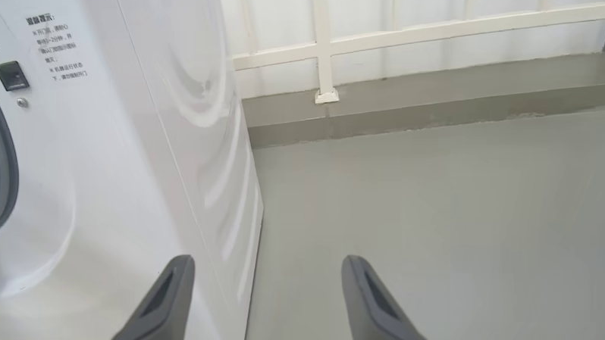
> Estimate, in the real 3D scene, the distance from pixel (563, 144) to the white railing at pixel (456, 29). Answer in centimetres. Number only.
38.1
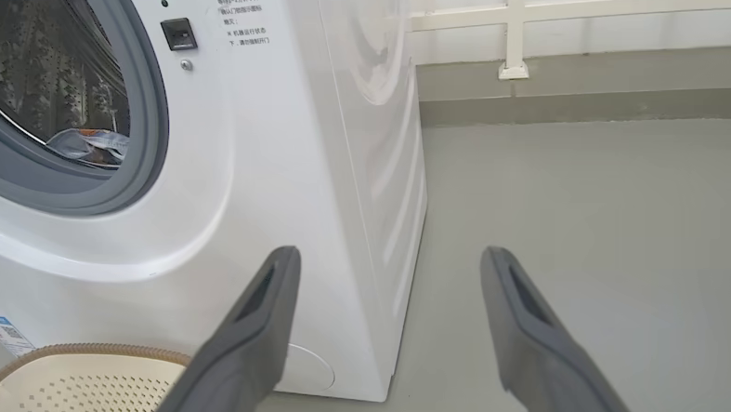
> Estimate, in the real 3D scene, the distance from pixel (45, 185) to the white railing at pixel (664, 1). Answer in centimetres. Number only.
112.2
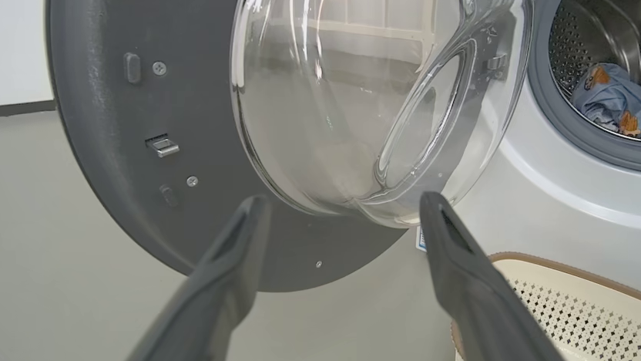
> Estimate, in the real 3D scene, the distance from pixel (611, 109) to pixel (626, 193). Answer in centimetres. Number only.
13.1
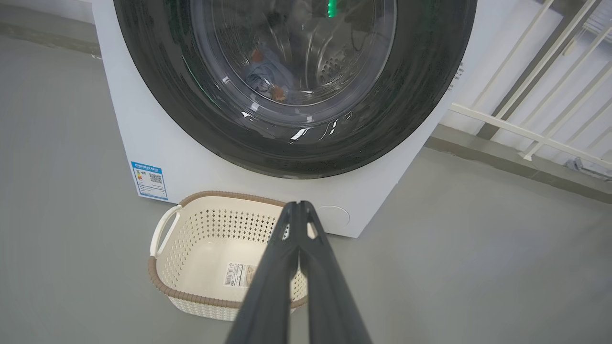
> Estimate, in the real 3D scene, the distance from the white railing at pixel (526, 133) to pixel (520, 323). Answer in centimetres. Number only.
122.6
